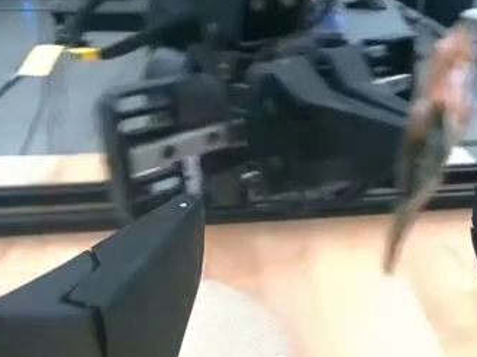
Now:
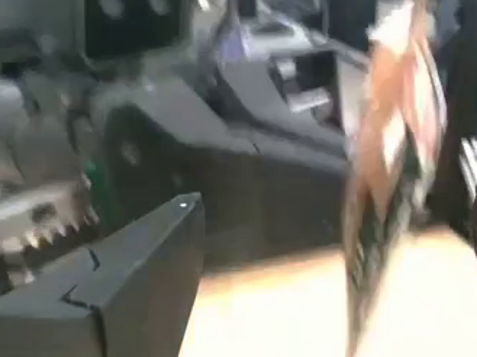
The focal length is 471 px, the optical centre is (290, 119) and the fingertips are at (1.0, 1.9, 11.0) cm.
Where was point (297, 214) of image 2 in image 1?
[377, 157]
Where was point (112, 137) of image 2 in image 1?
[260, 94]
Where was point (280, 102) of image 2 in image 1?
[371, 78]
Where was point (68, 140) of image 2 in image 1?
[226, 92]
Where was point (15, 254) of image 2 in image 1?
[196, 159]
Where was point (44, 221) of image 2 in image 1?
[212, 142]
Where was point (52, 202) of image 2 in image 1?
[216, 131]
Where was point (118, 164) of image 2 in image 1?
[262, 111]
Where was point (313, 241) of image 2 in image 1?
[387, 181]
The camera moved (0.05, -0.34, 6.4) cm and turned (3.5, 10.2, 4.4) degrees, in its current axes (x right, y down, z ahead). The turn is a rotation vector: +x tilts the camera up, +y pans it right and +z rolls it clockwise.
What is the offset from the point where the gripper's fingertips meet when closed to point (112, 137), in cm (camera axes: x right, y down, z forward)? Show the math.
Match in image 1: (260, 94)
Lens distortion: small
Without the rotation = (260, 94) rotated by (-3.5, -10.2, -4.4) degrees = (173, 128)
Parallax in x = 173 - 112 = 61 px
Pixels from centre = 173 - 290 = -117 px
Depth = (focal length × move right - pixels from centre × move ahead) / parallax = (471 × 0.05 - (-117) × 6.4) / 61 = (23.55 - (-748.8)) / 61 = 772.35 / 61 = 12.7 cm
Right of the camera = (x - centre x) × depth / focal length = (112 - 290) × 12.7 / 471 = -4.8 cm
Down from the camera = (y - centre y) × depth / focal length = (137 - 119) × 12.7 / 471 = 0.5 cm
Offset = (right, down, depth) - fingertips = (-4.8, 0.5, 12.7) - (1.0, 1.9, 11.0) = (-5.8, -1.4, 1.7) cm
Between the fingers? no
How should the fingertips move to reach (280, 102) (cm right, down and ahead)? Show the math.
Match in image 1: (371, 78)
Lens distortion: small
Without the rotation = (371, 78) rotated by (-3.5, -10.2, -4.4) degrees = (284, 104)
Parallax in x = 284 - 280 = 4 px, too small to triangulate
Estimated depth ≈ 15.7 cm
Right of the camera = (x - centre x) × depth / focal length = (280 - 290) × 15.7 / 471 = -0.3 cm
Down from the camera = (y - centre y) × depth / focal length = (102 - 119) × 15.7 / 471 = -0.6 cm
Offset = (right, down, depth) - fingertips = (-0.3, -0.6, 15.7) - (1.0, 1.9, 11.0) = (-1.3, -2.5, 4.7) cm
Between the fingers? no
